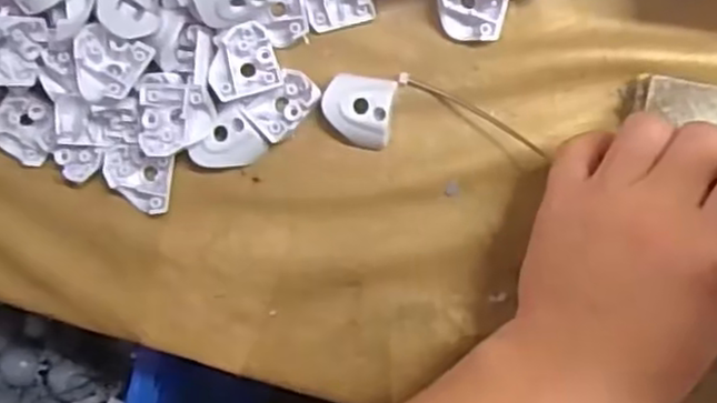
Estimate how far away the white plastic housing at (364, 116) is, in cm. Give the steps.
Edges: (320, 104), (391, 116)
Actual span ≈ 3.3 cm
Apparent span = √((391 - 320)² + (116 - 104)²) = 72 px
Focal length ≈ 780 px
Depth = focal length × actual span / apparent span = 780 × 3.3 / 72 = 35.8 cm
